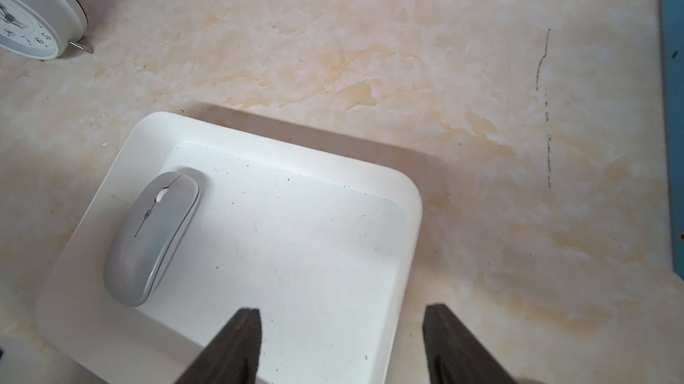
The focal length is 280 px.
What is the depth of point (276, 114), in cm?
29.0
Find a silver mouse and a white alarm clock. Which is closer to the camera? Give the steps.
Silver mouse: pixel (153, 235), depth ≈ 23.8 cm
White alarm clock: pixel (7, 16), depth ≈ 33.6 cm
Comparison: 23.8 < 33.6
Answer: silver mouse
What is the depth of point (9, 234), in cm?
30.6
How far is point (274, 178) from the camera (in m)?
0.261
